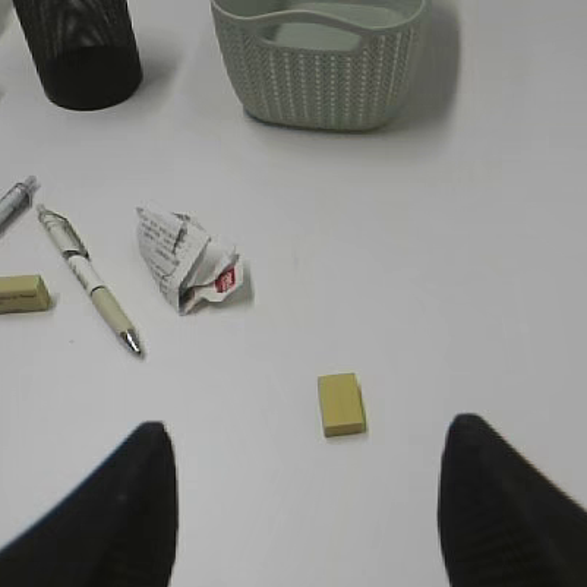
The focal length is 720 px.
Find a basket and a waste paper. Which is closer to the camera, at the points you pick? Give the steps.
Basket: pixel (315, 59), depth ≈ 47.5 cm
Waste paper: pixel (189, 259), depth ≈ 42.0 cm
Depths: 42.0 < 47.5
Closer to the camera: waste paper
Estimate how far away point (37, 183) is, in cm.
50.2
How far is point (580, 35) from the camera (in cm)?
59.8
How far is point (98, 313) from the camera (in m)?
0.43
